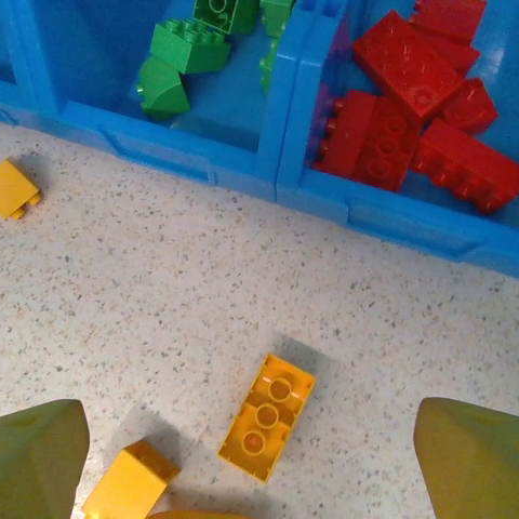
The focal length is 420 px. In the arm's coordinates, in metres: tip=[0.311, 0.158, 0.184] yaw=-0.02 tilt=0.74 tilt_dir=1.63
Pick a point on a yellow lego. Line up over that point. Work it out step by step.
Yellow lego: at (255, 442)
Where the gripper would land: (271, 399)
Gap right in the image ≈ -0.009 m
Gap up in the image ≈ -0.023 m
Image right, in the arm's axes = (cos(yaw), sin(yaw)) = (cos(-0.02), sin(-0.02)) = (1.000, -0.020)
Image up, in the arm's axes = (-sin(yaw), cos(yaw)) = (0.020, 1.000)
Move = gap right · image right + gap up · image up = -0.009 · (1.000, -0.020) + (-0.023) · (0.020, 1.000) = (-0.009, -0.023) m
New position = tip + move = (0.311, 0.158) + (-0.009, -0.023) = (0.302, 0.135) m
Distance to move = √((-0.009)² + (-0.023)²) = 0.025 m
Lined up before moving (within 0.02 m)? 0.025 ≥ 0.02, so no
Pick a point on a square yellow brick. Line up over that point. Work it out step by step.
Square yellow brick: at (132, 486)
Where the gripper would land: (271, 399)
Gap right in the image ≈ -0.074 m
Gap up in the image ≈ -0.043 m
Image right, in the arm's axes = (cos(yaw), sin(yaw)) = (cos(-0.02), sin(-0.02)) = (1.000, -0.020)
Image up, in the arm's axes = (-sin(yaw), cos(yaw)) = (0.020, 1.000)
Move = gap right · image right + gap up · image up = -0.074 · (1.000, -0.020) + (-0.043) · (0.020, 1.000) = (-0.075, -0.042) m
New position = tip + move = (0.311, 0.158) + (-0.075, -0.042) = (0.236, 0.116) m
Distance to move = √((-0.075)² + (-0.042)²) = 0.086 m
Lined up before moving (within 0.02 m)? 0.086 ≥ 0.02, so no
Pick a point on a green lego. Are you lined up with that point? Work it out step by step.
Green lego: at (185, 43)
Where the gripper would land: (271, 399)
Gap right in the image ≈ -0.047 m
Gap up in the image ≈ 0.220 m
Image right, in the arm's axes = (cos(yaw), sin(yaw)) = (cos(-0.02), sin(-0.02)) = (1.000, -0.020)
Image up, in the arm's axes = (-sin(yaw), cos(yaw)) = (0.020, 1.000)
Move = gap right · image right + gap up · image up = -0.047 · (1.000, -0.020) + 0.220 · (0.020, 1.000) = (-0.043, 0.221) m
New position = tip + move = (0.311, 0.158) + (-0.043, 0.221) = (0.268, 0.379) m
Distance to move = √((-0.043)² + 0.221²) = 0.225 m
Lined up (within 0.02 m)? 0.225 ≥ 0.02, so no
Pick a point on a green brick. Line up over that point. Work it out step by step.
Green brick: at (161, 89)
Where the gripper would land: (271, 399)
Gap right in the image ≈ -0.068 m
Gap up in the image ≈ 0.203 m
Image right, in the arm's axes = (cos(yaw), sin(yaw)) = (cos(-0.02), sin(-0.02)) = (1.000, -0.020)
Image up, in the arm's axes = (-sin(yaw), cos(yaw)) = (0.020, 1.000)
Move = gap right · image right + gap up · image up = -0.068 · (1.000, -0.020) + 0.203 · (0.020, 1.000) = (-0.064, 0.204) m
New position = tip + move = (0.311, 0.158) + (-0.064, 0.204) = (0.247, 0.362) m
Distance to move = √((-0.064)² + 0.204²) = 0.214 m
Lined up before moving (within 0.02 m)? 0.214 ≥ 0.02, so no
